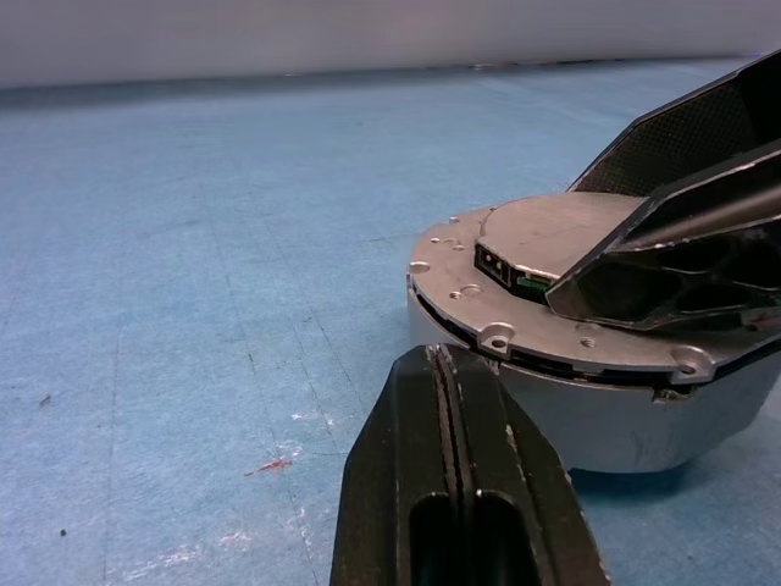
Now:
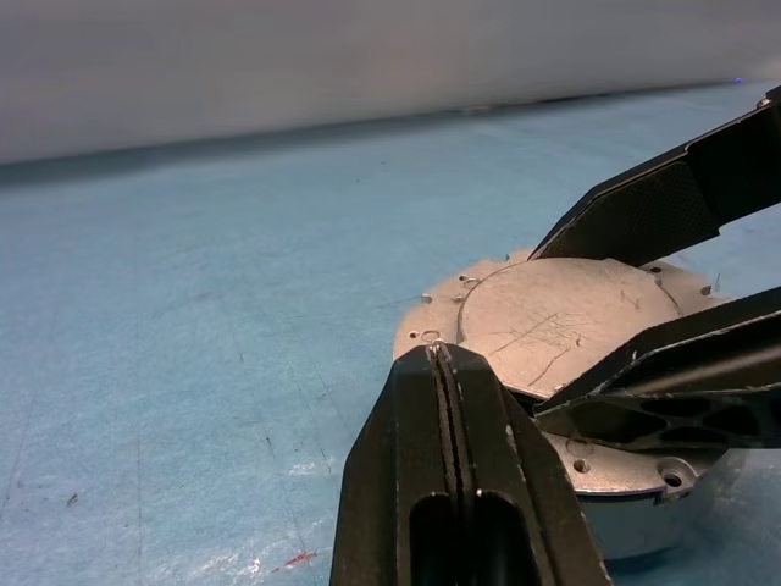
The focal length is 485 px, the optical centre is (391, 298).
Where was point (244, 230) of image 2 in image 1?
[239, 164]
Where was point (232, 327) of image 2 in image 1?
[220, 252]
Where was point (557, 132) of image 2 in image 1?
[568, 92]
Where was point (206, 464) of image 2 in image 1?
[185, 375]
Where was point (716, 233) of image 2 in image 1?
moved
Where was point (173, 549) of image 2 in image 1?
[146, 451]
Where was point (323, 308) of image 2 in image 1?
[316, 239]
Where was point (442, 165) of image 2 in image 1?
[447, 115]
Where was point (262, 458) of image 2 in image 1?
[243, 372]
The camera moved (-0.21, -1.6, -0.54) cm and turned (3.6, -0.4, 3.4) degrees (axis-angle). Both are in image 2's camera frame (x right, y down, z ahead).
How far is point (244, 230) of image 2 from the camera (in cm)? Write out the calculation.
Match in image 1: (239, 164)
Lens distortion: small
Corrected for the turn = (239, 164) rotated by (-3.6, 0.4, -3.4) degrees = (238, 205)
Parallax in y = 205 − 230 = -25 px
Pixels from centre = 205 − 298 = -93 px
Depth = (focal length × move down − pixels from centre × move ahead) / parallax = (485 × (-1.6) − (-93) × (-0.54)) / (-25) = (-776 − 50.22) / (-25) = -826.22 / (-25) = 33.0 cm
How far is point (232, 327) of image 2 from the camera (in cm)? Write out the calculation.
Match in image 1: (220, 252)
Lens distortion: small
Corrected for the turn = (220, 252) rotated by (-3.6, 0.4, -3.4) degrees = (223, 293)
Parallax in y = 293 − 327 = -34 px
Pixels from centre = 293 − 298 = -5 px
Depth = (focal length × move down − pixels from centre × move ahead) / parallax = (485 × (-1.6) − (-5) × (-0.54)) / (-34) = (-776 − 2.7) / (-34) = -778.7 / (-34) = 22.9 cm
